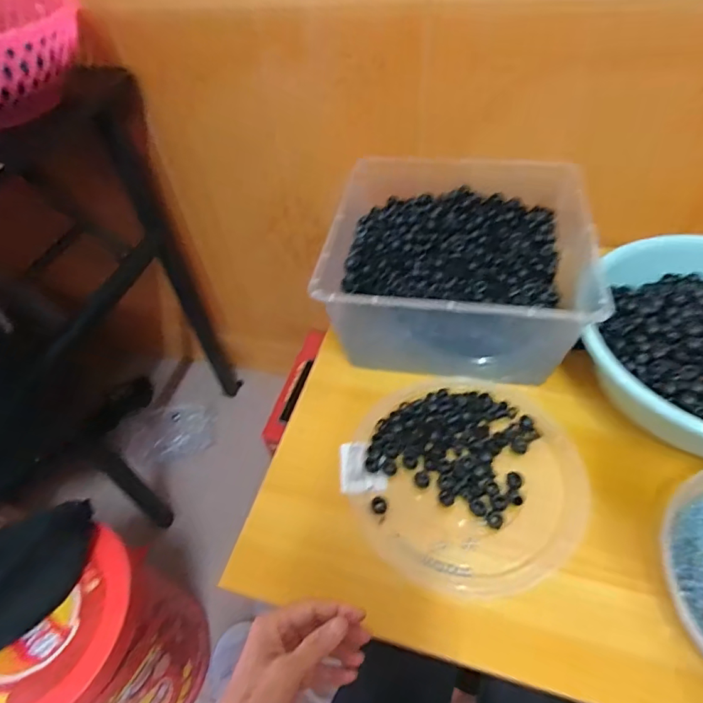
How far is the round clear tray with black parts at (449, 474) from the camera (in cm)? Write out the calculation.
Endpoints: (340, 490), (590, 490)
Actual size ≈ 26.5 cm
Size in pixels = 590 - 340 = 250 px
Focal length ≈ 470 px
Distance = focal length * actual size / size in pixels = 470 * 26.5 / 250 = 49.8 cm
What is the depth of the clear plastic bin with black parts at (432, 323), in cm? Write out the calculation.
Endpoints: (308, 291), (608, 291)
Actual size ≈ 39.2 cm
Size in pixels = 608 - 308 = 300 px
Distance = focal length * actual size / size in pixels = 470 * 39.2 / 300 = 61.4 cm
